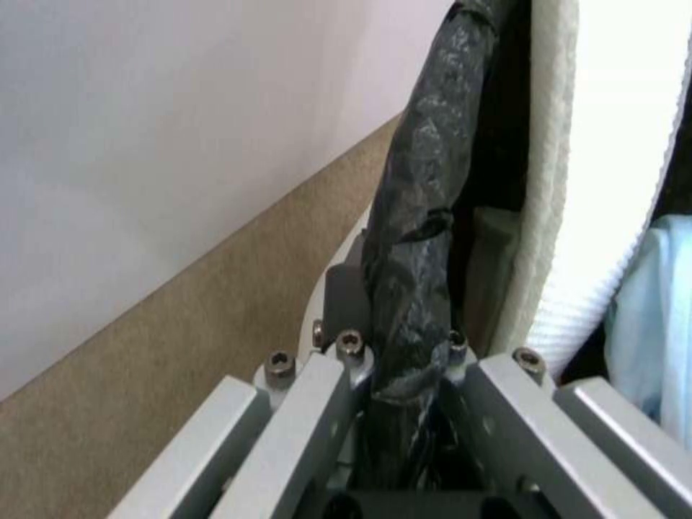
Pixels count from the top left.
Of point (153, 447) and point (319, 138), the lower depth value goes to point (153, 447).
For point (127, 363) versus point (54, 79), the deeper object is point (127, 363).
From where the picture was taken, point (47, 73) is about 18 cm away.
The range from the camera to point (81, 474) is 29 cm.
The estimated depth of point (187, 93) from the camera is 25 cm.
